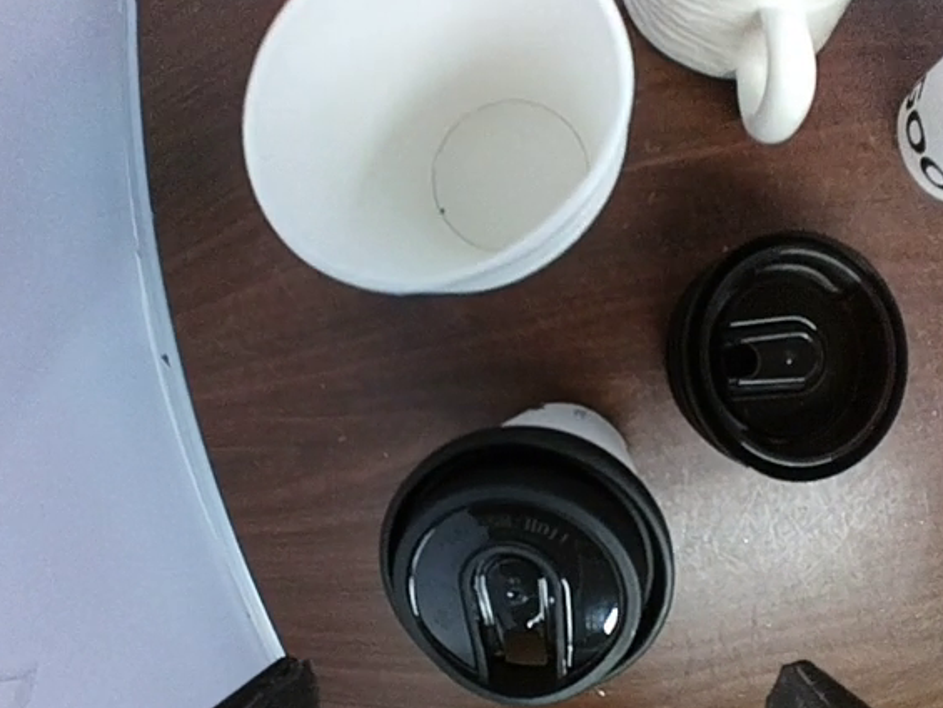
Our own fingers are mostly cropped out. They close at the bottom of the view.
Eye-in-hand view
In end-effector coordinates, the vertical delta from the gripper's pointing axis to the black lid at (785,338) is 3.0 centimeters up.
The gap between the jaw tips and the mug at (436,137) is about 19.6 centimeters.
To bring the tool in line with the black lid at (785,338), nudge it right.
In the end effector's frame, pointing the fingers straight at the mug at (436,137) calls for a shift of 4.3 centimeters left and 10.1 centimeters up.
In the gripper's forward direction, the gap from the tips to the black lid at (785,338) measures 12.7 centimeters.
